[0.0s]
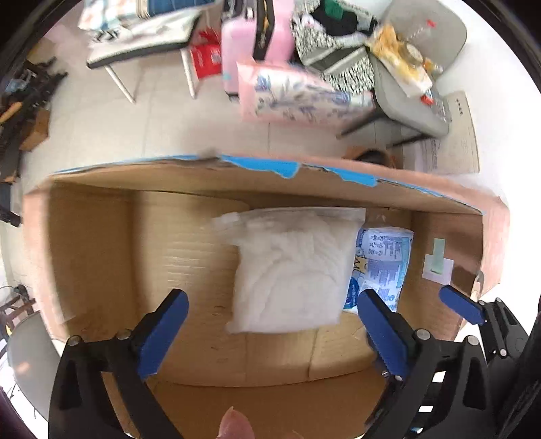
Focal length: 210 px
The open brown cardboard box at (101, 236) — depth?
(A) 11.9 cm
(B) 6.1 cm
A
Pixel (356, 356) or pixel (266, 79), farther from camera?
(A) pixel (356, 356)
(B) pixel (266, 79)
B
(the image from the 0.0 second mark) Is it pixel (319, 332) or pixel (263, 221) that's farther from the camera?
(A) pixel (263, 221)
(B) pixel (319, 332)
B
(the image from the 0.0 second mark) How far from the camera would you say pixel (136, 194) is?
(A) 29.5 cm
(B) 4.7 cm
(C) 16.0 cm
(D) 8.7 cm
C
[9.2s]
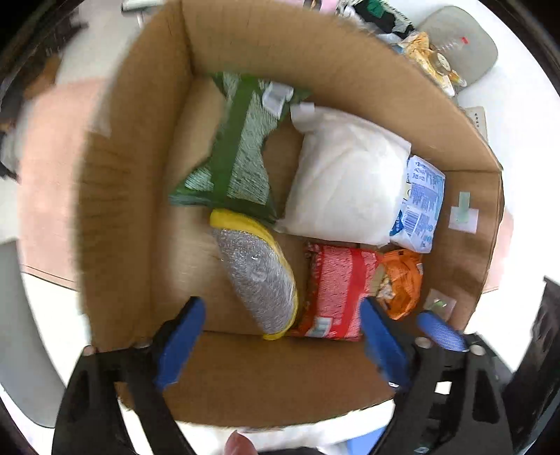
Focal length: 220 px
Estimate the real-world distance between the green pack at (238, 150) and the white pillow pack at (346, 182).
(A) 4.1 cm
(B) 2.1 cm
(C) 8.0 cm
C
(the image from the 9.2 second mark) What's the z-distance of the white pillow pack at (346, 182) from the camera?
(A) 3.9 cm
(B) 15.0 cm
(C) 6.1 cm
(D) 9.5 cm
B
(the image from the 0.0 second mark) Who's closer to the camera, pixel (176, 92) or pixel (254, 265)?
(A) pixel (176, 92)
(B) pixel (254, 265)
B
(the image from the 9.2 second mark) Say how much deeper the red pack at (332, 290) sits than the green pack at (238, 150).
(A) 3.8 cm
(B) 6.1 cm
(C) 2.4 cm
B
